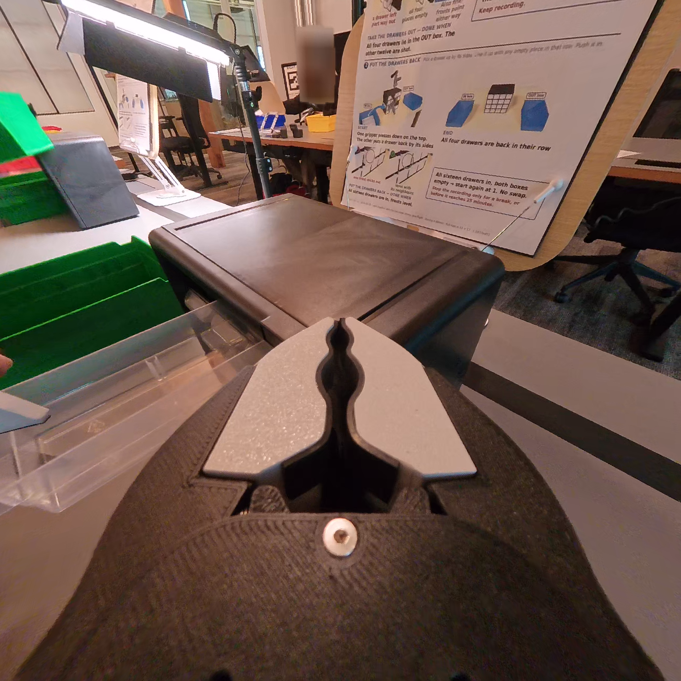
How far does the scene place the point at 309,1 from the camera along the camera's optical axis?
13.927 feet

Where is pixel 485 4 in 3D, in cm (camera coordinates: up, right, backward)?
(31.4, 13.5, -26.7)

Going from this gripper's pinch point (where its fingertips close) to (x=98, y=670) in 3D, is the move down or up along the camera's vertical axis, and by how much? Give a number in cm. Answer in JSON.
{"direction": "down", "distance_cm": 5.1}

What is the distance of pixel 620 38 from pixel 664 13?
22 mm

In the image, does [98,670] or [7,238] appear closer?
[98,670]

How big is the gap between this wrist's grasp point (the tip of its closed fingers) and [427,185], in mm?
296

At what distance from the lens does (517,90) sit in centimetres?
26.9

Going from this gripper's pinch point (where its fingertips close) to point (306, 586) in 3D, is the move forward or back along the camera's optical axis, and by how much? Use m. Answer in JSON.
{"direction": "back", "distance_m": 0.101}

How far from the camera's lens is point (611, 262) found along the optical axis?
1652 millimetres

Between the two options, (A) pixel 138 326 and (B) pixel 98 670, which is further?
(A) pixel 138 326

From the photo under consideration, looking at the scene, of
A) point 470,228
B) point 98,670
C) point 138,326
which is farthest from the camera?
point 138,326

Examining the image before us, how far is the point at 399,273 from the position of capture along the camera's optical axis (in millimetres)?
190

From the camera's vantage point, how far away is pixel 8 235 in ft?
2.768

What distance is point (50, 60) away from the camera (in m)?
4.856

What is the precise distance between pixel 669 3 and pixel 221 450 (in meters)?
0.395

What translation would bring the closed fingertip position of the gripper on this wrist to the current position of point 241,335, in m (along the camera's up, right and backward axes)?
(-0.004, -0.068, -0.052)

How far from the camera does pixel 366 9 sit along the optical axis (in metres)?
0.339

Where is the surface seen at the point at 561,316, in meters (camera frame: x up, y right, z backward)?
(0.135, 1.227, -1.585)

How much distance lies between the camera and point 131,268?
56.2 centimetres

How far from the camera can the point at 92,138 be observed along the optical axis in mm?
765

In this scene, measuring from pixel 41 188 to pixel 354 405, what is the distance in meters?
1.350

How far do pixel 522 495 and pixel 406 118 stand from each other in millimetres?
417

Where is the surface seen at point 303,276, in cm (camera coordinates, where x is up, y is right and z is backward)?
(4.3, -2.5, -19.1)

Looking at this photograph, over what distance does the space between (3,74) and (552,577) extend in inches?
327.38

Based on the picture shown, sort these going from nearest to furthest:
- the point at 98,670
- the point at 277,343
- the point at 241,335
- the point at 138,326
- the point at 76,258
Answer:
the point at 98,670 < the point at 277,343 < the point at 241,335 < the point at 138,326 < the point at 76,258

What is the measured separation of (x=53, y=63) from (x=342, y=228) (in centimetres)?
820.7

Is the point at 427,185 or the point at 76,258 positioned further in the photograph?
the point at 76,258
